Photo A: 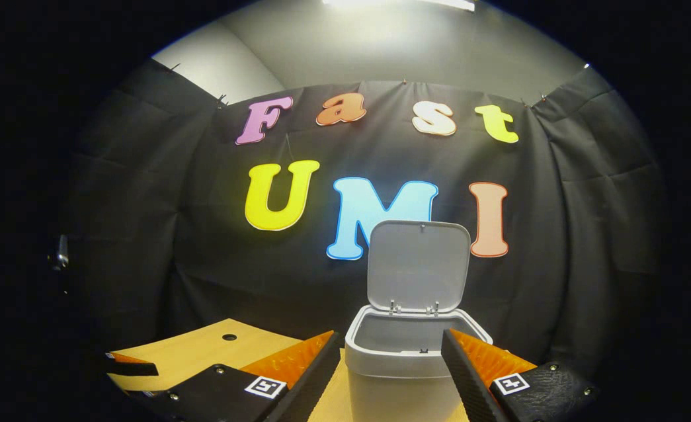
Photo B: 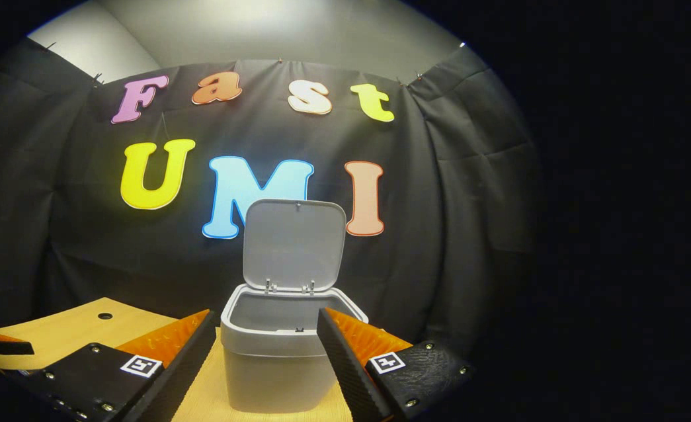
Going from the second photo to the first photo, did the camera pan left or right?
Left
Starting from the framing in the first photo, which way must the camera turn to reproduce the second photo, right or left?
Right
